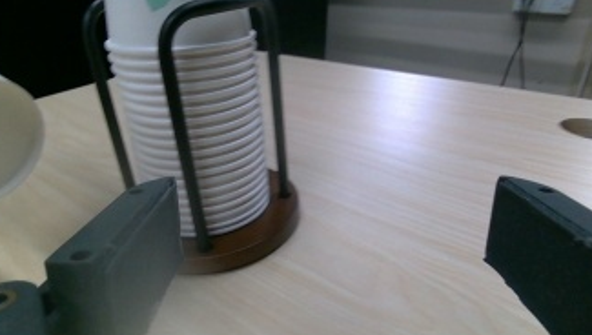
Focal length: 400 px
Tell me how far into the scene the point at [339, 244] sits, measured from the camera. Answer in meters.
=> Its depth is about 0.222 meters.
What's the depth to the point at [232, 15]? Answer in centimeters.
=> Looks like 17.9 centimeters.
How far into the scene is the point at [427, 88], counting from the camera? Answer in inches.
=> The point at [427, 88] sits about 18.0 inches away.
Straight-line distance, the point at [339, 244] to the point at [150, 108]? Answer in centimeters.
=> Approximately 12.2 centimeters.
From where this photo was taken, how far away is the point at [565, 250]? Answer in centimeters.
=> It's about 7.3 centimeters away.
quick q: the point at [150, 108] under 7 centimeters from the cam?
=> No
